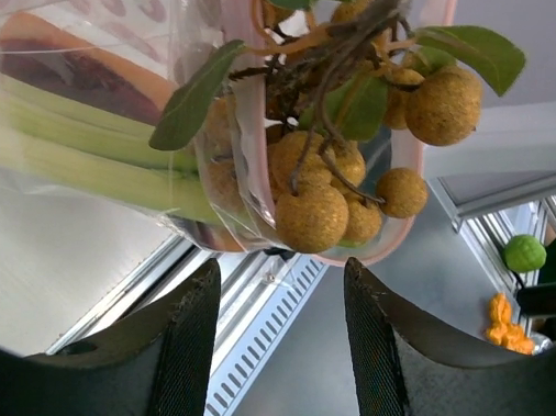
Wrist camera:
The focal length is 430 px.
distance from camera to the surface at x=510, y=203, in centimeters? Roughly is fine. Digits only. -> 71
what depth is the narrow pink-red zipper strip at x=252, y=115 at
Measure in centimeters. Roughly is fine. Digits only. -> 12
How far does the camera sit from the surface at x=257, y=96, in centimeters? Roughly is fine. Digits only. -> 11
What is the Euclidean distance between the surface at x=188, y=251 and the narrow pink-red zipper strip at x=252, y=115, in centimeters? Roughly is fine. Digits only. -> 31
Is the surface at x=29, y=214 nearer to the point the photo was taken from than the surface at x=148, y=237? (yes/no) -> yes
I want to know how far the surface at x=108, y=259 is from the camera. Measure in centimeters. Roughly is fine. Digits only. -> 36
